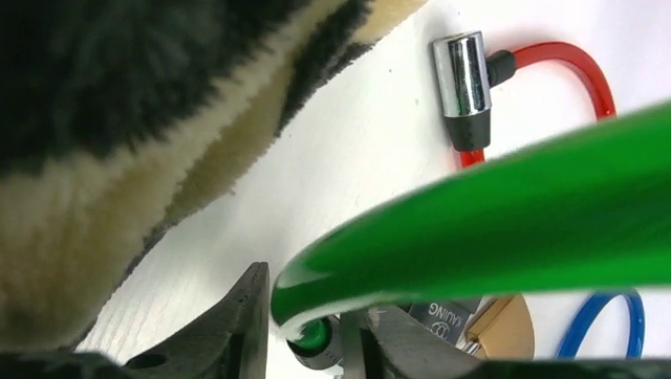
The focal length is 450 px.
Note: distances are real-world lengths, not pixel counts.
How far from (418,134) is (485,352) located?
0.495ft

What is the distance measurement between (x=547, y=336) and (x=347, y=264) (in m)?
0.366

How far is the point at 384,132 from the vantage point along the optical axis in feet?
0.763

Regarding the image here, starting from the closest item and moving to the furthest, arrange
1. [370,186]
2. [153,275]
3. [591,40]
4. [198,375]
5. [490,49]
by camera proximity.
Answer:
1. [198,375]
2. [153,275]
3. [370,186]
4. [490,49]
5. [591,40]

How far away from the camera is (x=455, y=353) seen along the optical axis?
0.078m

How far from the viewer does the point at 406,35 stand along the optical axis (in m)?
0.234

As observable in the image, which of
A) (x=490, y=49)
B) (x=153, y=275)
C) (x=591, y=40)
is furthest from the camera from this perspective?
(x=591, y=40)

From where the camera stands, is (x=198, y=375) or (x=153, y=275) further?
(x=153, y=275)

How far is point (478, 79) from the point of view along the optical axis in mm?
241

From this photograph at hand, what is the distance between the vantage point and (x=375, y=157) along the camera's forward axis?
9.09 inches

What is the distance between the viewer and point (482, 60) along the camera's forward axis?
0.790ft

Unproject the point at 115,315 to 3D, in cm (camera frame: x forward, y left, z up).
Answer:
(15.9, 8.0, -4.6)

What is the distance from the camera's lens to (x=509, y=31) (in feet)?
0.950

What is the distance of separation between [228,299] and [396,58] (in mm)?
166

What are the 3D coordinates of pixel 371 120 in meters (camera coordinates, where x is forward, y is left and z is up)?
(0.227, -0.017, 0.034)

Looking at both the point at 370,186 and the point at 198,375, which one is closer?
the point at 198,375

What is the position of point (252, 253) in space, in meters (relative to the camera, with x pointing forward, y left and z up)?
(0.192, 0.036, -0.028)

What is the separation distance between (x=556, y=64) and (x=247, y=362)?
12.63 inches

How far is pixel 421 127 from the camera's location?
250mm

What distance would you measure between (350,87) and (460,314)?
0.449 ft

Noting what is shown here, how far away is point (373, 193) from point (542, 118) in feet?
0.542

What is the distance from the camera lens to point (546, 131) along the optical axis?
1.092 feet

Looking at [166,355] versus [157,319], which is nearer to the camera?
[166,355]
